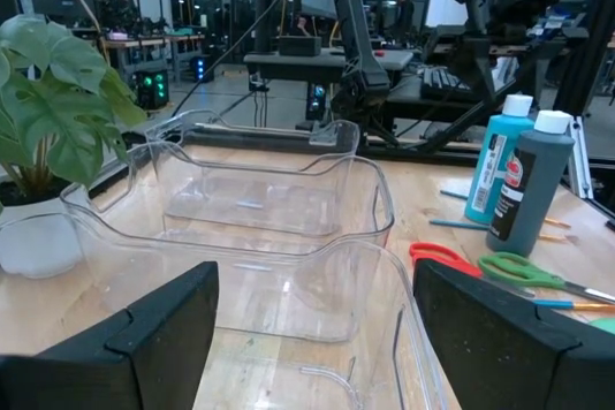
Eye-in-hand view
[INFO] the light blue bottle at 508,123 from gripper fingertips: 0.43 meters
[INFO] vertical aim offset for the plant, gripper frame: up: 0.02 meters
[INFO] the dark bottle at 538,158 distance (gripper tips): 0.37 meters
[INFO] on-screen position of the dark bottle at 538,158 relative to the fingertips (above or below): above
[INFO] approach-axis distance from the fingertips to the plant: 0.16 meters
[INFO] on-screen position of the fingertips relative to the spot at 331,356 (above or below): above
